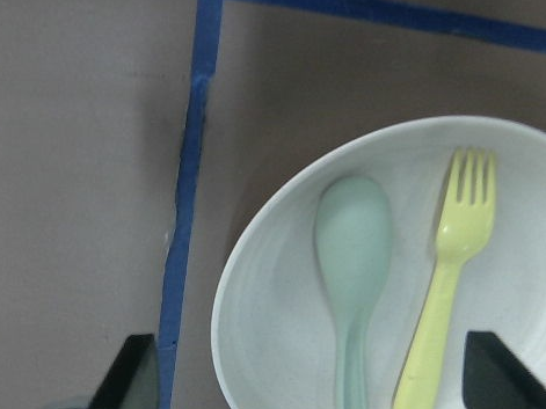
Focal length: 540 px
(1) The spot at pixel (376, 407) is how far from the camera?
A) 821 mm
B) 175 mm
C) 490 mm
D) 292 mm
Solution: D
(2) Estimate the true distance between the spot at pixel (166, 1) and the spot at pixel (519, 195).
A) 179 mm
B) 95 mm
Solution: A
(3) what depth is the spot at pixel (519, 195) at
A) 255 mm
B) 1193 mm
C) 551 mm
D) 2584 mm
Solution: A
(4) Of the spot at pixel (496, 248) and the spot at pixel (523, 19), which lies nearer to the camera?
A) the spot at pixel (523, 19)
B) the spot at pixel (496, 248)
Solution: A
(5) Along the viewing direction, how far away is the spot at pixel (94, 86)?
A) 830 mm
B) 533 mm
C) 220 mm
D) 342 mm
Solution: C
